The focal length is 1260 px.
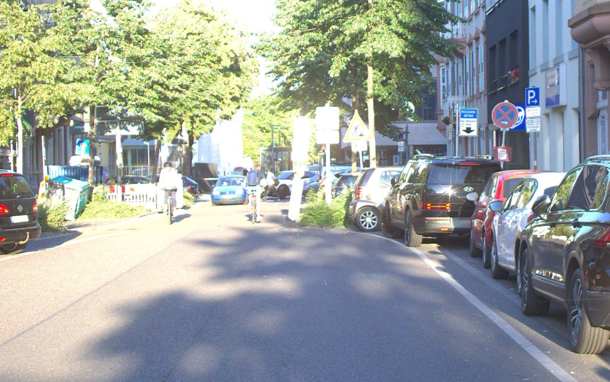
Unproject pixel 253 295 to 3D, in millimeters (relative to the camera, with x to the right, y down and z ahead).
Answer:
(-635, 1286, 15734)

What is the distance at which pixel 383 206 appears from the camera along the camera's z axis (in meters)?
30.1

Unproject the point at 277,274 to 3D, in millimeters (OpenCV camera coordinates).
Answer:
(-410, 1220, 18624)

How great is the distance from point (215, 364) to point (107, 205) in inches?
1353

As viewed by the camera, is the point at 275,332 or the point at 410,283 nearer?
the point at 275,332

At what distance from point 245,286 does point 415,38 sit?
19303mm

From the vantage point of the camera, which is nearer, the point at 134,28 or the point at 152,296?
the point at 152,296

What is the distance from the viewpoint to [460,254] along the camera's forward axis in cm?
2295

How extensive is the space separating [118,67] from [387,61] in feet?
37.7

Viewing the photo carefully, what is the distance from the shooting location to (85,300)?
15.3 metres

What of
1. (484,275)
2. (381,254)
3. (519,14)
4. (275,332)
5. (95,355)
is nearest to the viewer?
(95,355)

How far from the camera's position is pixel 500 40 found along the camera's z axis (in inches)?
1885

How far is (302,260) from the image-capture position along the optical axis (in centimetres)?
2138

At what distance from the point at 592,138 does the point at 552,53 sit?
272 inches

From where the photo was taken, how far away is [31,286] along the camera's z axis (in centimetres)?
1762

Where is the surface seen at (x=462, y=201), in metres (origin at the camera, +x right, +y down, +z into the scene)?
(2.87, 0.19, 22.98)

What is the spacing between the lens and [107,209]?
143 ft

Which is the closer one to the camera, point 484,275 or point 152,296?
point 152,296

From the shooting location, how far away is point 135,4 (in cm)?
4394

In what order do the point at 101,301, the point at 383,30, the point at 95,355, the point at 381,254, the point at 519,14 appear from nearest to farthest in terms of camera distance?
1. the point at 95,355
2. the point at 101,301
3. the point at 381,254
4. the point at 383,30
5. the point at 519,14

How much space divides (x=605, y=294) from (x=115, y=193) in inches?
1442

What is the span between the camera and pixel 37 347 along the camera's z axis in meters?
11.1

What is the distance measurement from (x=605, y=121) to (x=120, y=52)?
20.6m
